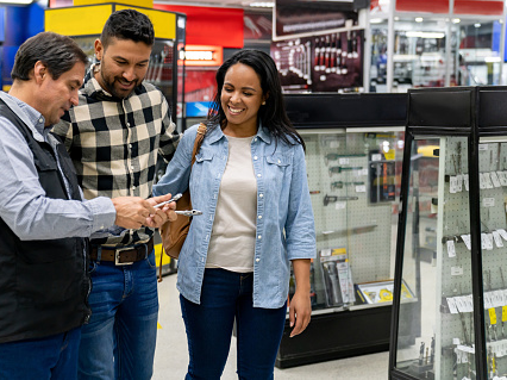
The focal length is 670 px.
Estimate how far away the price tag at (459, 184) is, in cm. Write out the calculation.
Edge pixels: (459, 174), (459, 192)
Actual size: about 8.4 cm
Size in the image = 192 - 174 = 18 px
Depth = focal length * actual size / size in the image = 670 * 8.4 / 18 = 312.7 cm
